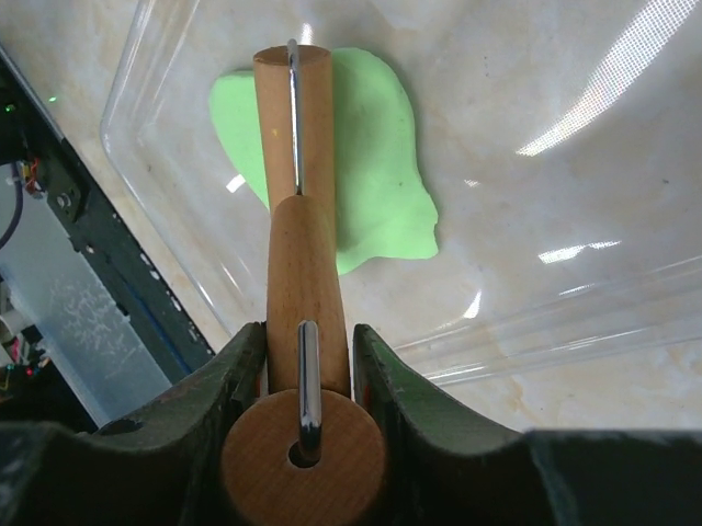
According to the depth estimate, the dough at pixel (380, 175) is 214 mm from the camera.
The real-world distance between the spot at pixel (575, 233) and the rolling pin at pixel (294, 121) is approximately 111 mm.
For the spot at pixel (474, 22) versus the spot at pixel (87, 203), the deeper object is the spot at pixel (87, 203).
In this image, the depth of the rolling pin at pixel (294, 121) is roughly 169 mm.
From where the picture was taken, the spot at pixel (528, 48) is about 160 mm away.
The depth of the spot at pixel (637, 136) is 153 mm.
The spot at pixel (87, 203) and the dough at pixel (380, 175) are 340 mm apart.
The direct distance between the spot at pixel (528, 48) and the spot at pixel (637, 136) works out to 45 mm.
